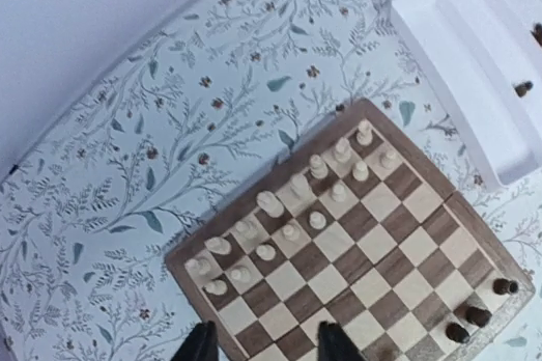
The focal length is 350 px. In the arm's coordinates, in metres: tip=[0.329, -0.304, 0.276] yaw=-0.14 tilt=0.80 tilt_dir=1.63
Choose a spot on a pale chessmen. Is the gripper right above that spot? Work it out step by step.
Pale chessmen: at (218, 245)
Where the gripper would land: (318, 294)
Gap right in the picture ~ -0.093 m
Gap up in the picture ~ 0.049 m
Picture right, in the arm's axes = (cos(yaw), sin(yaw)) = (cos(-0.14), sin(-0.14)) = (0.990, -0.140)
Picture up, in the arm's axes = (-sin(yaw), cos(yaw)) = (0.140, 0.990)
Move = gap right * picture right + gap up * picture up = -0.093 * (0.990, -0.140) + 0.049 * (0.140, 0.990) = (-0.085, 0.062) m
Goal = tip + move = (0.329, -0.304) + (-0.085, 0.062) = (0.244, -0.242) m
Length of the move = sqrt((-0.085)**2 + 0.062**2) = 0.105 m
Lined up (within 0.02 m)? 0.105 >= 0.02, so no
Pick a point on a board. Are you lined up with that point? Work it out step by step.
Board: at (404, 255)
Where the gripper would land: (318, 294)
Gap right in the picture ~ 0.085 m
Gap up in the picture ~ 0.034 m
Picture right, in the arm's axes = (cos(yaw), sin(yaw)) = (cos(-0.14), sin(-0.14)) = (0.990, -0.140)
Picture up, in the arm's axes = (-sin(yaw), cos(yaw)) = (0.140, 0.990)
Move = gap right * picture right + gap up * picture up = 0.085 * (0.990, -0.140) + 0.034 * (0.140, 0.990) = (0.089, 0.022) m
Goal = tip + move = (0.329, -0.304) + (0.089, 0.022) = (0.418, -0.282) m
Length of the move = sqrt(0.089**2 + 0.022**2) = 0.092 m
Lined up (within 0.02 m)? 0.092 >= 0.02, so no
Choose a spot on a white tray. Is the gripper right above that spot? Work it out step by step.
White tray: at (466, 28)
Where the gripper would land: (318, 294)
Gap right in the picture ~ 0.209 m
Gap up in the picture ~ 0.300 m
Picture right, in the arm's axes = (cos(yaw), sin(yaw)) = (cos(-0.14), sin(-0.14)) = (0.990, -0.140)
Picture up, in the arm's axes = (-sin(yaw), cos(yaw)) = (0.140, 0.990)
Move = gap right * picture right + gap up * picture up = 0.209 * (0.990, -0.140) + 0.300 * (0.140, 0.990) = (0.249, 0.268) m
Goal = tip + move = (0.329, -0.304) + (0.249, 0.268) = (0.578, -0.036) m
Length of the move = sqrt(0.249**2 + 0.268**2) = 0.366 m
Lined up (within 0.02 m)? 0.366 >= 0.02, so no
